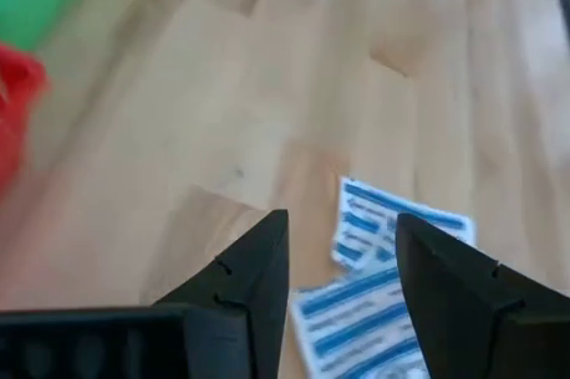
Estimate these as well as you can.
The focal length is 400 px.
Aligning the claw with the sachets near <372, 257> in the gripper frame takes 2.2 cm to the right and 6.7 cm down.
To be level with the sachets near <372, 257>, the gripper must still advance 8.7 cm.
